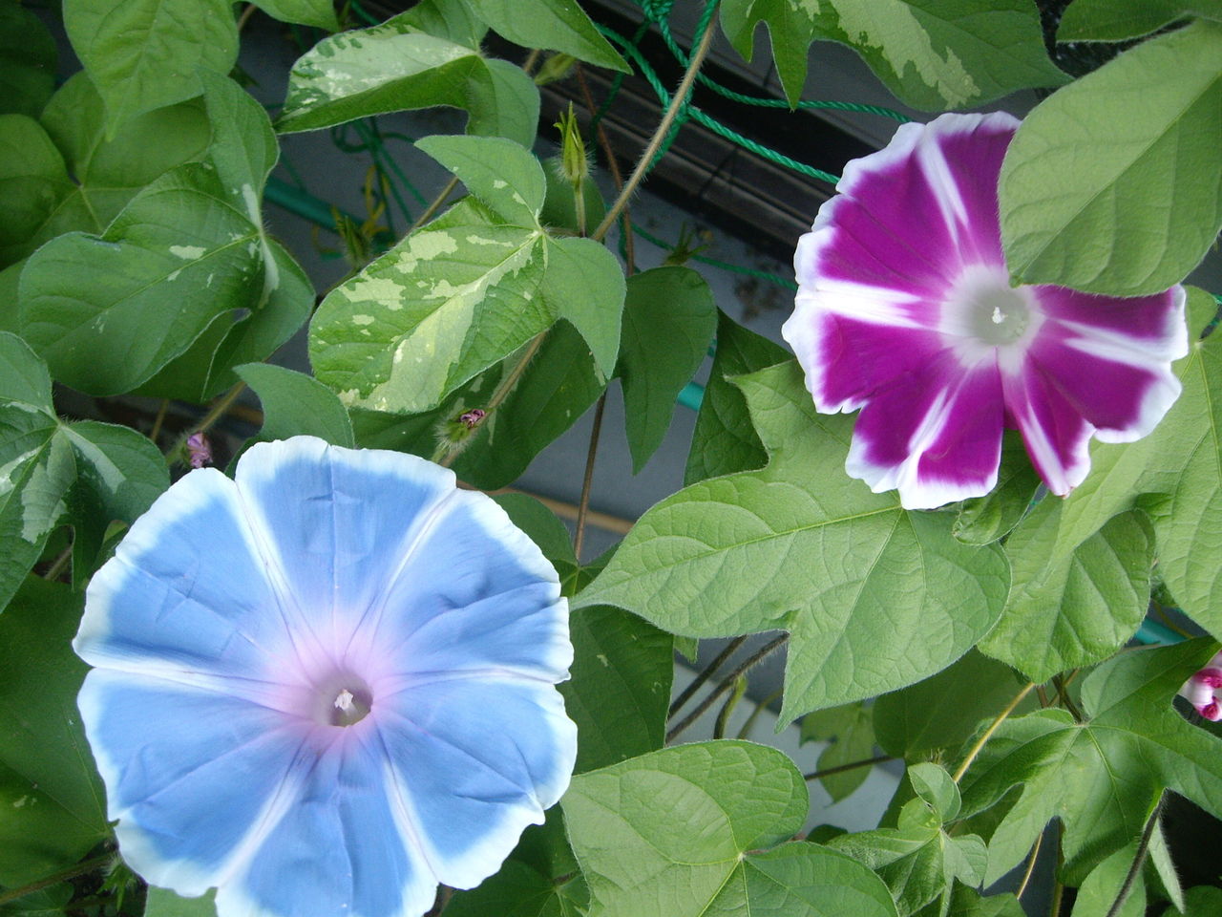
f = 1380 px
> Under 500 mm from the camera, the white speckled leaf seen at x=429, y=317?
yep
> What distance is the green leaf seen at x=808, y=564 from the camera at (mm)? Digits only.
358
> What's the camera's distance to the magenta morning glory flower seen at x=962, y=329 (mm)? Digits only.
352
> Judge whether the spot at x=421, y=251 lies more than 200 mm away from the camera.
yep
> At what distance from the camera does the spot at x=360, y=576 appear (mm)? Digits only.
336
